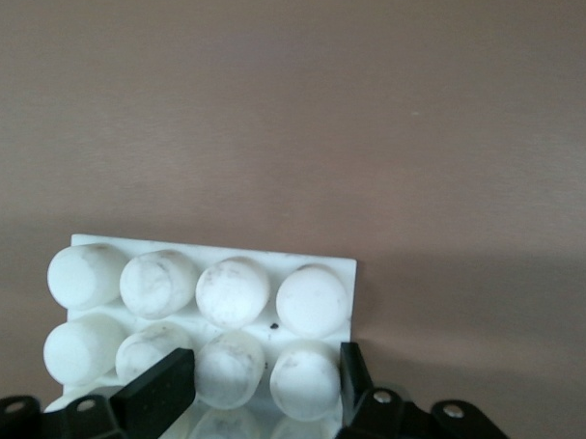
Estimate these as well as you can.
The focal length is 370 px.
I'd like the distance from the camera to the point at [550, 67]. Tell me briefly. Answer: Looks like 14.8 centimeters.
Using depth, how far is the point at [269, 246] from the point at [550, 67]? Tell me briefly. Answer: Close to 13.4 centimeters.
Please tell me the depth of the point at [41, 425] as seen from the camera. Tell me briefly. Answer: Approximately 9.8 centimeters.
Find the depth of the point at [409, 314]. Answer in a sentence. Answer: I'd say 15.5 centimeters.
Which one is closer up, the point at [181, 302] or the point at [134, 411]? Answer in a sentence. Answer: That's the point at [134, 411].
